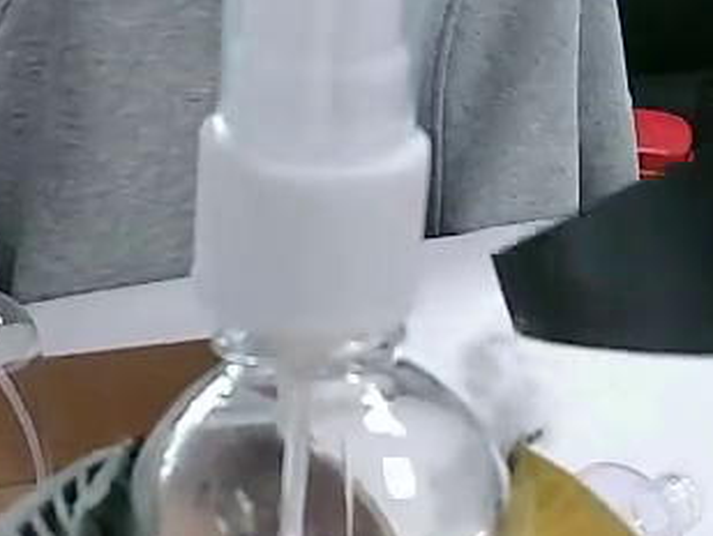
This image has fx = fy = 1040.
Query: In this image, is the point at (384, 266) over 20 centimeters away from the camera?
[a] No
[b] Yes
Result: [a]
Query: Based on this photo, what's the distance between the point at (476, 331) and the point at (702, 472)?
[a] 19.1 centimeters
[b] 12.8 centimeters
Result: [b]
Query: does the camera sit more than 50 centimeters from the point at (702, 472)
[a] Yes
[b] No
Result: [b]
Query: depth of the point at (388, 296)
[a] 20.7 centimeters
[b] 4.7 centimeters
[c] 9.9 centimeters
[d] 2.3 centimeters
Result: [c]
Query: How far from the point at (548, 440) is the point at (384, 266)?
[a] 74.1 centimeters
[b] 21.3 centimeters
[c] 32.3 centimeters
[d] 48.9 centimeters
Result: [c]
